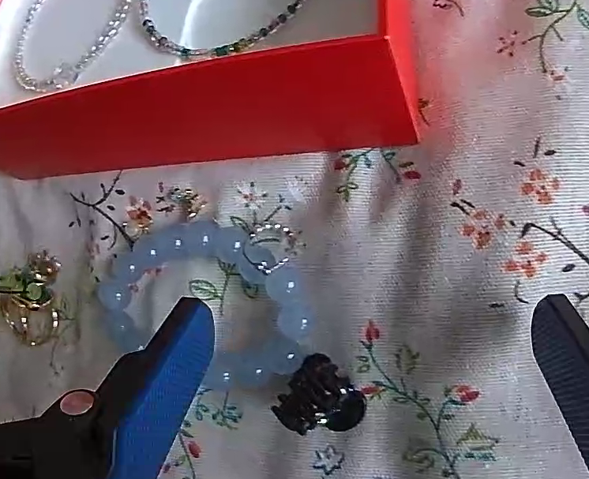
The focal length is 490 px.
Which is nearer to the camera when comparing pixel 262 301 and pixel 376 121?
pixel 376 121

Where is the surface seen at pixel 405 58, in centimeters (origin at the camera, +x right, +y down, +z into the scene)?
(2.7, -4.5, 11.3)

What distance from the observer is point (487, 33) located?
0.134 m

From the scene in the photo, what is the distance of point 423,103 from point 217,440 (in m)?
0.128

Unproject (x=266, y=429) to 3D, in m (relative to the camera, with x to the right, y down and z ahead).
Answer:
(-0.010, 0.061, 0.148)

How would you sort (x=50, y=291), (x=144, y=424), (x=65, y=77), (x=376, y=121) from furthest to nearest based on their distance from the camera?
(x=50, y=291)
(x=65, y=77)
(x=376, y=121)
(x=144, y=424)

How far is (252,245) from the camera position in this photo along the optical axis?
0.157m

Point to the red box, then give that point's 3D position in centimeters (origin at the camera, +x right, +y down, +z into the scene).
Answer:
(183, 109), at (-3.0, -3.3, 12.3)

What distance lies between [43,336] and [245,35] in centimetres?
14.8

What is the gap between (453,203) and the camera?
0.131 metres

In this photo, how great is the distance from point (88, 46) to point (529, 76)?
14.6cm

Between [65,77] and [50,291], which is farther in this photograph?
[50,291]

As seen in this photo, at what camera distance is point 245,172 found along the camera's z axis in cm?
15.9

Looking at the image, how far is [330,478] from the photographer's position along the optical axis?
137 mm

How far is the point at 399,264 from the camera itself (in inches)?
5.40

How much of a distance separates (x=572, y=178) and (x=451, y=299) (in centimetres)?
4.9

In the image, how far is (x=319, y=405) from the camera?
131 mm

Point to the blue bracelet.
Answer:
[128,290]

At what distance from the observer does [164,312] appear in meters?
0.165
